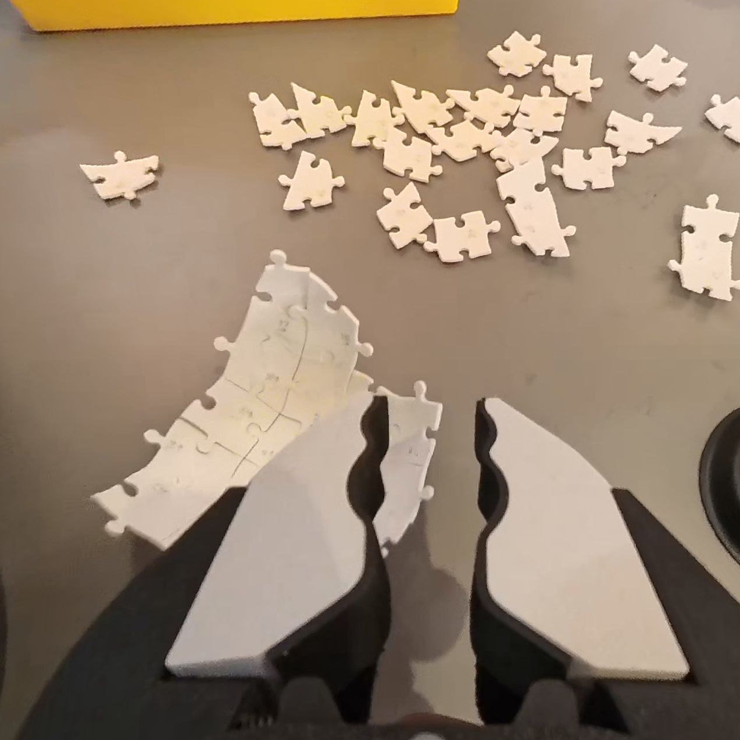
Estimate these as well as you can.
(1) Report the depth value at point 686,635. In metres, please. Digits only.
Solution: 0.055
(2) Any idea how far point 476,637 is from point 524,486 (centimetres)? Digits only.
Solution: 3.1
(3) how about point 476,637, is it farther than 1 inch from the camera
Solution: yes
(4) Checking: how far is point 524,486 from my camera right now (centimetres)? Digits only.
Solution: 8.7
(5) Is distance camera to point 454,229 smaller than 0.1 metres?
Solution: no
